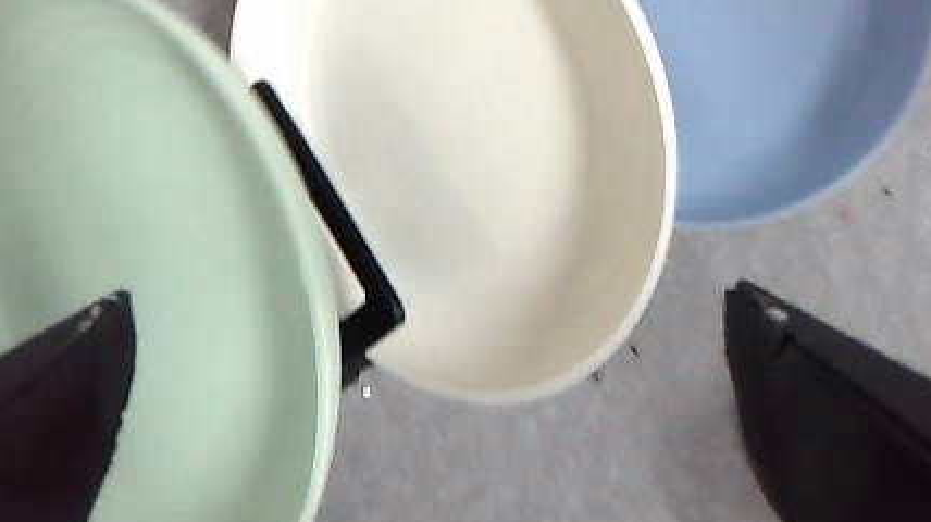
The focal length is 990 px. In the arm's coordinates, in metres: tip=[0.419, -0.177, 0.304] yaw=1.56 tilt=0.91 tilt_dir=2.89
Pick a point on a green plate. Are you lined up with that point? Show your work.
Green plate: at (188, 272)
Going straight down, the gripper lands at: (257, 507)
Gap right in the image ≈ -0.026 m
Gap up in the image ≈ 0.067 m
Image right, in the arm's axes = (cos(yaw), sin(yaw)) = (cos(1.56), sin(1.56)) = (0.011, 1.000)
Image up, in the arm's axes = (-sin(yaw), cos(yaw)) = (-1.000, 0.011)
Move = gap right * image right + gap up * image up = -0.026 * (0.011, 1.000) + 0.067 * (-1.000, 0.011) = (-0.067, -0.025) m
Goal = tip + move = (0.419, -0.177) + (-0.067, -0.025) = (0.352, -0.202) m
Length of the move = sqrt((-0.067)^2 + (-0.025)^2) = 0.072 m
Lined up (within 0.02 m)? 0.072 >= 0.02, so no
